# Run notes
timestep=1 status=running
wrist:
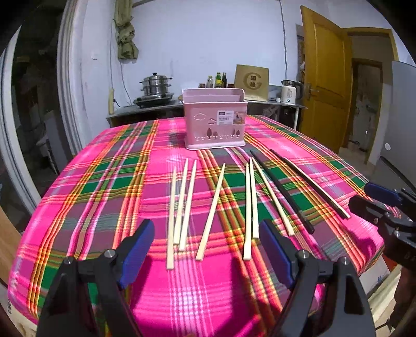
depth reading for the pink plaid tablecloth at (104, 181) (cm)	26.3
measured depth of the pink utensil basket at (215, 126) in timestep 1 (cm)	34.7
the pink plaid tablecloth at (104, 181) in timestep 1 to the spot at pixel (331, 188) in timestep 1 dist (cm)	43.2
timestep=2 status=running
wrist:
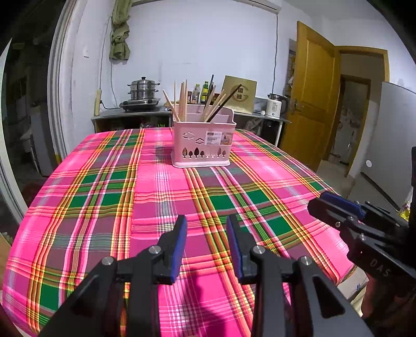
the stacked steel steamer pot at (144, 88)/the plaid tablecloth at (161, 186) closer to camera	plaid tablecloth
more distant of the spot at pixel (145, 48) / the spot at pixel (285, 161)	spot at pixel (145, 48)
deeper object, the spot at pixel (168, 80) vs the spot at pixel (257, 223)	spot at pixel (168, 80)
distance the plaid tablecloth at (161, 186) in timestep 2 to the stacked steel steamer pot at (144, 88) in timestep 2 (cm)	126.7
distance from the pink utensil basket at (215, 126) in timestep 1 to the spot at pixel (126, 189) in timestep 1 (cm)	23.1
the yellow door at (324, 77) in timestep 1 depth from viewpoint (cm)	108.0
